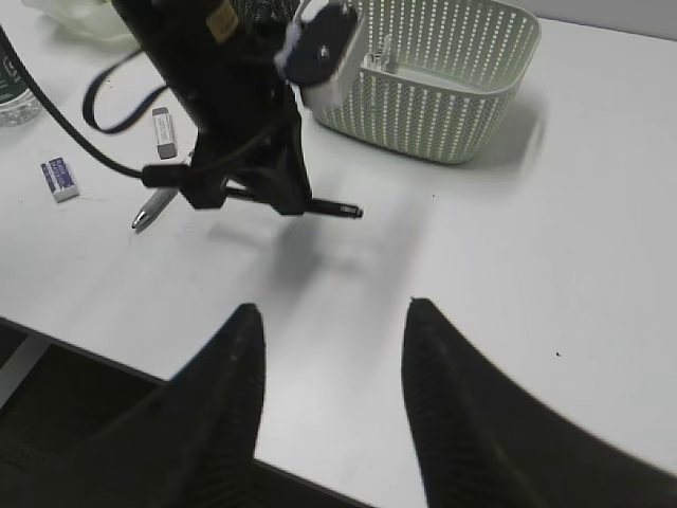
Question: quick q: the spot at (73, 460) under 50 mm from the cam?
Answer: No

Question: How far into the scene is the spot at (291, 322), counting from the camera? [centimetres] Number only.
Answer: 37.3

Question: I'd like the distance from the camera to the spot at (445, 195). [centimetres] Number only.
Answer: 44.6

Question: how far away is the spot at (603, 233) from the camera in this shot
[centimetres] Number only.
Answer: 41.5

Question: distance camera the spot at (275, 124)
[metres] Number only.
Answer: 0.300

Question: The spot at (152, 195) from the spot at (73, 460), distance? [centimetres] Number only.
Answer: 40.6

